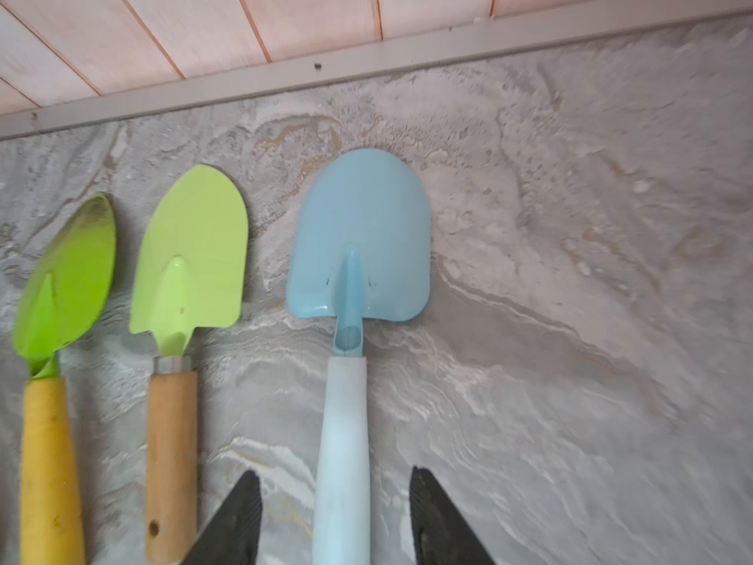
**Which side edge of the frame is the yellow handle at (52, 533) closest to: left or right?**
left

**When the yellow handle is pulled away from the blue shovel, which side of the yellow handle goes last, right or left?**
right

